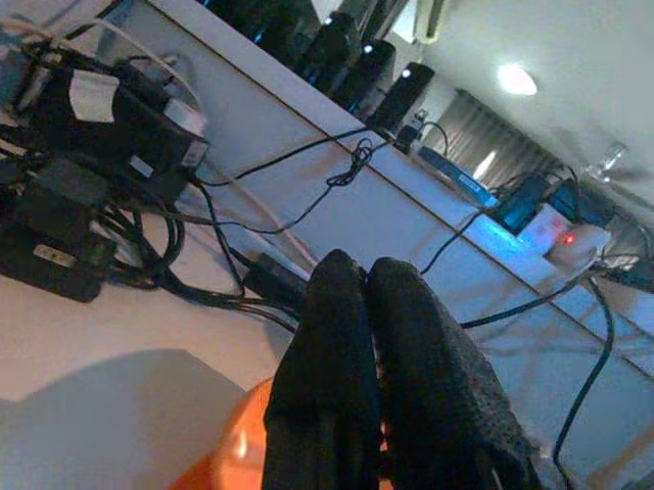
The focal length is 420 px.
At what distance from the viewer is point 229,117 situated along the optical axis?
540 mm

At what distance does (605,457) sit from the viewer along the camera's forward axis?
1.732 ft

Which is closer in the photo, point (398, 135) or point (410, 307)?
point (410, 307)

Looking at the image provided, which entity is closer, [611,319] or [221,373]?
[221,373]

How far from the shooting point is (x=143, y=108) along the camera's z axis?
44.5 centimetres

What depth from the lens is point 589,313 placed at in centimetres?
49.1

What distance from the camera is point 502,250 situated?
49.8 cm

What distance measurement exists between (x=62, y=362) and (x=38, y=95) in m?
0.336

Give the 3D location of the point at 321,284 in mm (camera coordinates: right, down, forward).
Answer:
(-2, 8, 81)

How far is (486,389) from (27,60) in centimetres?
56.5

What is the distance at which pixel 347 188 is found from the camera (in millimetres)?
525

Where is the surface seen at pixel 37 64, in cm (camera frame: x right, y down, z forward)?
(-31.2, -19.1, 44.1)

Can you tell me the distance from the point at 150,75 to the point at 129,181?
23.1cm

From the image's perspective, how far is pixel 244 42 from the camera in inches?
20.20

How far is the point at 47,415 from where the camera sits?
224mm

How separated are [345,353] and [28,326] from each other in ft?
0.929

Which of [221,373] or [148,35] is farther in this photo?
[148,35]

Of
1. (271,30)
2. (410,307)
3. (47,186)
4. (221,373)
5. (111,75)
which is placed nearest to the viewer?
(410,307)

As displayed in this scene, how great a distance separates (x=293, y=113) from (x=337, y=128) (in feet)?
0.202

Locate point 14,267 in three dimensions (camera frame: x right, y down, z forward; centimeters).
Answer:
(-21.6, 1.7, 28.3)

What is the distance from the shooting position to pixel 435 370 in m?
0.062

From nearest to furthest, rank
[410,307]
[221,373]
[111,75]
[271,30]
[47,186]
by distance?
[410,307] < [47,186] < [221,373] < [111,75] < [271,30]

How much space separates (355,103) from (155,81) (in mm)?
254
